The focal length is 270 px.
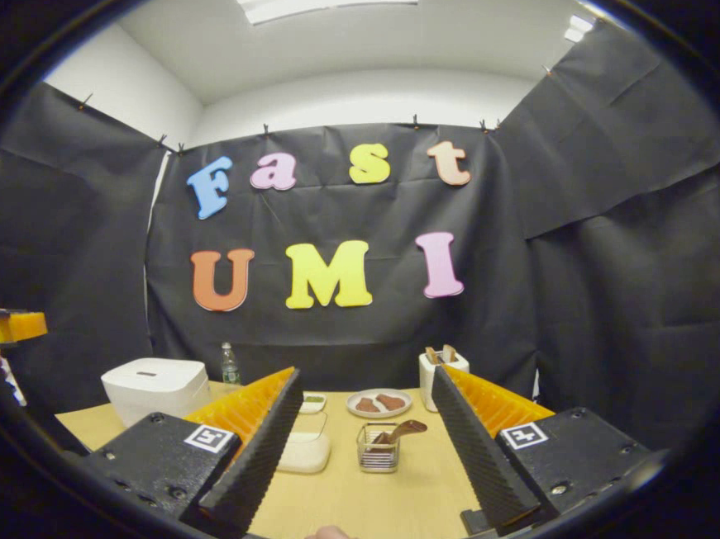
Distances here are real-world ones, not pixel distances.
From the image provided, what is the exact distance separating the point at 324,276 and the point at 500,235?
0.832 m

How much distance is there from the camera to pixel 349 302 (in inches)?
43.53

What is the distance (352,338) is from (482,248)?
73.5cm

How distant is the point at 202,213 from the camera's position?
3.959 ft

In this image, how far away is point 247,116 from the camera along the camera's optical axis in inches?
68.74

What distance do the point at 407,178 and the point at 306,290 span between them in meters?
0.770

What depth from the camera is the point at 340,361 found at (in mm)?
1043

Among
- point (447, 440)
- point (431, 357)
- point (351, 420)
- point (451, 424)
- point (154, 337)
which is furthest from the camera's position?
point (154, 337)

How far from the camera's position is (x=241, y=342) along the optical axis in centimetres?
107.0

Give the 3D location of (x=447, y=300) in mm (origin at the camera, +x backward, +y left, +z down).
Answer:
(-1090, -376, 150)

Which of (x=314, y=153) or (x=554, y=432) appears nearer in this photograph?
(x=554, y=432)

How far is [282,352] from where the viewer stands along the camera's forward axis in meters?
1.054

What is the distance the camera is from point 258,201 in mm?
1228

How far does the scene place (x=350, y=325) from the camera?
1.079 metres

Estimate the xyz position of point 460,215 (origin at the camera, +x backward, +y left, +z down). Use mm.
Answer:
(-1136, -459, -284)

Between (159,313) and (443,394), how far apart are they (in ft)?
4.855

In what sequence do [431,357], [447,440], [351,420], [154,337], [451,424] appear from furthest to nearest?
[154,337]
[431,357]
[351,420]
[447,440]
[451,424]

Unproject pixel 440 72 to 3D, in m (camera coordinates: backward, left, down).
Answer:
(-1.634, -0.699, -1.988)

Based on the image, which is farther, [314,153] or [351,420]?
[314,153]

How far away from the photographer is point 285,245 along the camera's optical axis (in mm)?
1180

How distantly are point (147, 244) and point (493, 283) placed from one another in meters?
1.775

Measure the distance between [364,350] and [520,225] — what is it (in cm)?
96.7

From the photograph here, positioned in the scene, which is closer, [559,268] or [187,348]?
[559,268]
